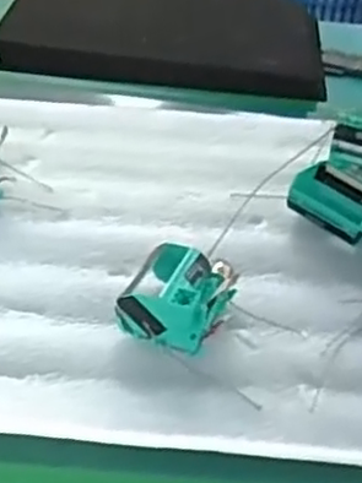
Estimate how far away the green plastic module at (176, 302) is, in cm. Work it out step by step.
Edges: (194, 247), (144, 340)
True span: about 6.7 cm
Span in pixels = sqrt((194 - 144)^2 + (340 - 247)^2) = 106 px
Focal length: about 810 px
Distance = focal length * true span / span in pixels = 810 * 6.7 / 106 = 51.2 cm
